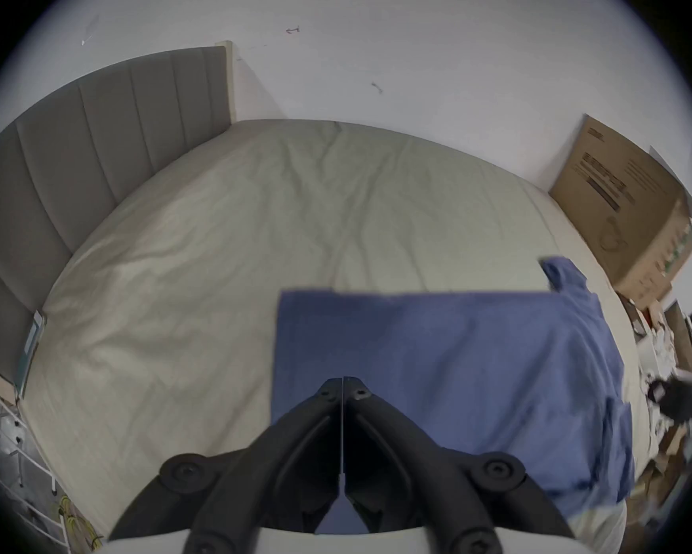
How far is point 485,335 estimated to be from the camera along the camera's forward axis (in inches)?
9.15

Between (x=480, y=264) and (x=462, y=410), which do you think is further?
(x=480, y=264)

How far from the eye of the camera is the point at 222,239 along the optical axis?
27.9 cm

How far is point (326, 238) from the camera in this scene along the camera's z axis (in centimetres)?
29.8

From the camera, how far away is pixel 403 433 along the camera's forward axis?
6.1 centimetres

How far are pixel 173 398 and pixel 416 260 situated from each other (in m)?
0.323

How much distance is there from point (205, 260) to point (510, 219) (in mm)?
612

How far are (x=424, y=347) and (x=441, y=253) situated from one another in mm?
156

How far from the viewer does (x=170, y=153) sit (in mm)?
456

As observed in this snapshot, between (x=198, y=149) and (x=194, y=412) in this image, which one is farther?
(x=198, y=149)

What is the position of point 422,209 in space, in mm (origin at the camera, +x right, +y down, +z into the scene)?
(137, -122, 381)

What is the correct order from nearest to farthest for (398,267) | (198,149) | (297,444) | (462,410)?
1. (297,444)
2. (462,410)
3. (398,267)
4. (198,149)

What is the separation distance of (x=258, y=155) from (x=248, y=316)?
433mm

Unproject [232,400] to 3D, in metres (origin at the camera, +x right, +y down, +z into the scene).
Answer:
(-0.099, 0.107, 0.161)

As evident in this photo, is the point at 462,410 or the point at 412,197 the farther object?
the point at 412,197

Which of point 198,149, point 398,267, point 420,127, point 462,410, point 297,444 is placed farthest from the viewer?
point 420,127

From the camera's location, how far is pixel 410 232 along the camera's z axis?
1.087ft

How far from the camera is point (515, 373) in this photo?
20.3 cm

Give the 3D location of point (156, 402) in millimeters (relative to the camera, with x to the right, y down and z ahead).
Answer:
(-181, 118, 140)

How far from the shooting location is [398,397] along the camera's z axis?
0.594ft

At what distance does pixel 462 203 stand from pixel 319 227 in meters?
0.322

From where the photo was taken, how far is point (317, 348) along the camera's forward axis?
0.664ft

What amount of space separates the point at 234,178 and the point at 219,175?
4.6 cm
